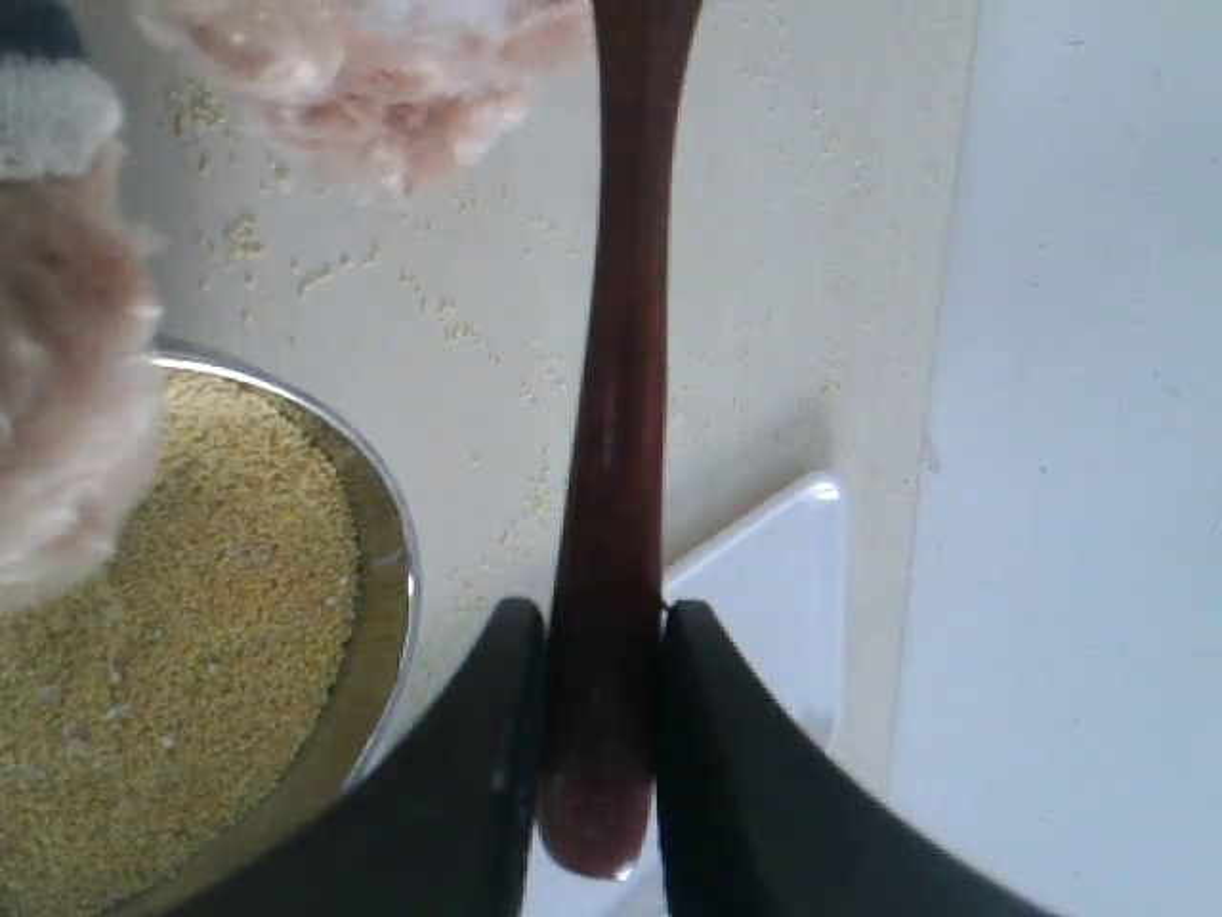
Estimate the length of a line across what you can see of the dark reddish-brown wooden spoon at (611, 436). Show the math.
True span ≈ 1.1 cm
Edges: (574, 434), (664, 440)
Span in pixels = √((664 − 574)² + (440 − 434)²) = 90 px
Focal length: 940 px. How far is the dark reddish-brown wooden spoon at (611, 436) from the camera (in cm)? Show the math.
Depth = focal length × true span ÷ span in pixels = 940 × 1.1 ÷ 90 = 11.5 cm
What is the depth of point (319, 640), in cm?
23.0
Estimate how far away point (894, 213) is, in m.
0.449
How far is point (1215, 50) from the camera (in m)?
0.377
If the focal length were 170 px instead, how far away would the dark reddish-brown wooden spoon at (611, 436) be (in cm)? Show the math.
Depth = focal length × true span ÷ span in pixels = 170 × 1.1 ÷ 90 = 2.1 cm
